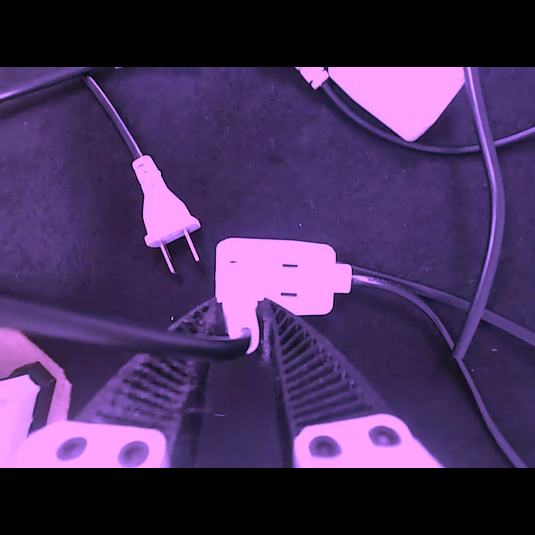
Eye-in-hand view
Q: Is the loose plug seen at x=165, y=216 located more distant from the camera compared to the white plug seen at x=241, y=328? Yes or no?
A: Yes.
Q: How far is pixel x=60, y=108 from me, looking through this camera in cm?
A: Depth: 17.4 cm.
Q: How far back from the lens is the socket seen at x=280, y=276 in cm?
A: Estimated at 14.3 cm.
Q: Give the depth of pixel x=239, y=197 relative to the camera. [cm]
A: It's about 17.2 cm away.
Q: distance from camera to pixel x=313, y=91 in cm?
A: Roughly 16.8 cm from the viewpoint.
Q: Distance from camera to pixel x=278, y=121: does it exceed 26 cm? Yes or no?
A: No.
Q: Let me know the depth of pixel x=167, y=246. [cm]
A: Depth: 17.5 cm.
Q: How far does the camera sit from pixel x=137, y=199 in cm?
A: Somewhere near 17.4 cm.
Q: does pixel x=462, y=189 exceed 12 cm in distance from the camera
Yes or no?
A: Yes.
